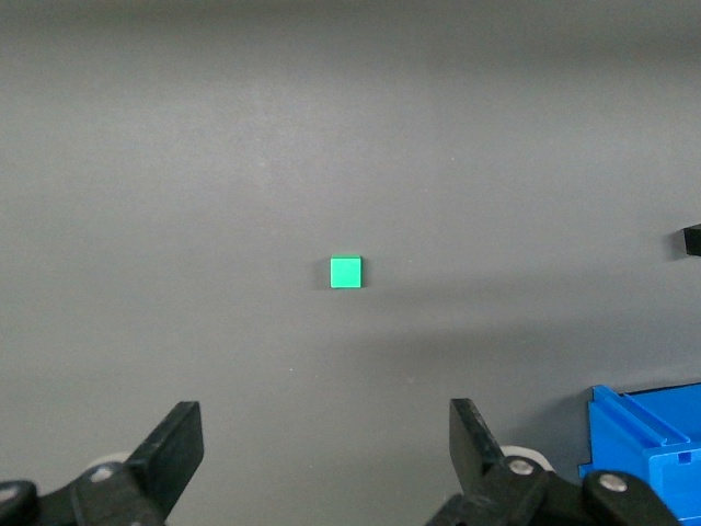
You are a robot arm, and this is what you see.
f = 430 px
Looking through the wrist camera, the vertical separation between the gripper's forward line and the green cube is 3cm up.
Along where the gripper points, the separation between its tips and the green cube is 35cm.
